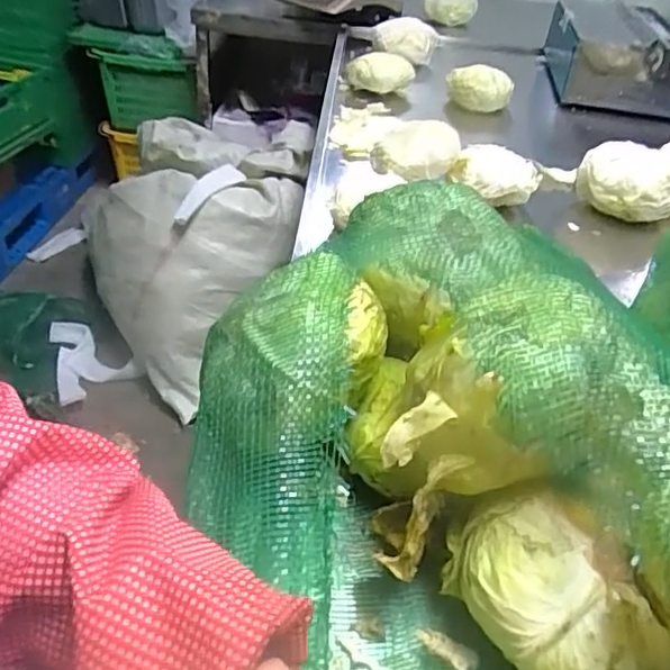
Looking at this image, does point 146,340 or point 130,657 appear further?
point 146,340

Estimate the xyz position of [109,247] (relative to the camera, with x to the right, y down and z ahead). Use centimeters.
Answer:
(-60.5, -23.4, 175.9)

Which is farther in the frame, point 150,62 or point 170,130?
point 150,62

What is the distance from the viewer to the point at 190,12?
185.5 centimetres

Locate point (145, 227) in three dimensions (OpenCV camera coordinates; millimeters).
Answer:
(-479, -272, 1660)

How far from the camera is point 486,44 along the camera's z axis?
167.3 centimetres

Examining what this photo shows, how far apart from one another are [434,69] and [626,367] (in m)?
1.364

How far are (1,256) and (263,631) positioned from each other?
2082mm

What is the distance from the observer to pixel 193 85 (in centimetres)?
205.6

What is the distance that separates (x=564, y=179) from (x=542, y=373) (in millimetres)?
860

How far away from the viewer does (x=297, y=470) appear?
48.1cm

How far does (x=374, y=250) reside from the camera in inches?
23.46

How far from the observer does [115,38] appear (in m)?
2.056

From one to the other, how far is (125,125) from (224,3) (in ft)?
1.814

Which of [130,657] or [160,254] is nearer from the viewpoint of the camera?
[130,657]

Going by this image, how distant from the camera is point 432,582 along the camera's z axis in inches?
22.44

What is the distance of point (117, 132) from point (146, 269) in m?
0.887

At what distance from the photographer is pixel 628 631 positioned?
45.5 centimetres

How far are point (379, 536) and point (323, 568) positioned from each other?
181 mm

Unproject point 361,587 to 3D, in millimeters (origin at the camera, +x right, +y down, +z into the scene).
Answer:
(23, 221, 573)

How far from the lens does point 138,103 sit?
7.193ft

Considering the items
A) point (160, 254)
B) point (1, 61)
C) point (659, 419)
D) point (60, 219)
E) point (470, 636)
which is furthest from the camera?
point (60, 219)

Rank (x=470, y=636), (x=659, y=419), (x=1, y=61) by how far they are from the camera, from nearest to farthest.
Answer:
(x=659, y=419), (x=470, y=636), (x=1, y=61)
